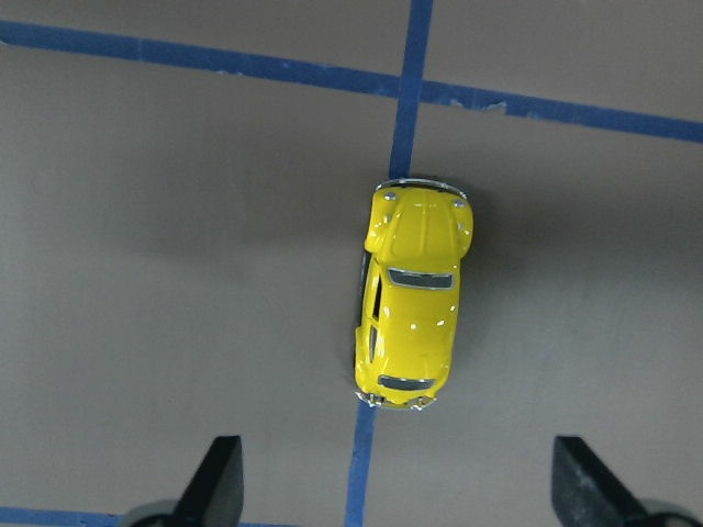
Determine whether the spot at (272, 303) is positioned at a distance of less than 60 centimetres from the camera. yes
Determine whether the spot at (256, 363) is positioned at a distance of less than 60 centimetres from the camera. yes
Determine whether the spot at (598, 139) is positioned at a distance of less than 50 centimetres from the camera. yes
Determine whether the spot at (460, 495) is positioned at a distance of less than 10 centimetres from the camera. no
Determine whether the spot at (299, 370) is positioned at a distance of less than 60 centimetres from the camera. yes
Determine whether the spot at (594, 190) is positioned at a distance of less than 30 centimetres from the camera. yes
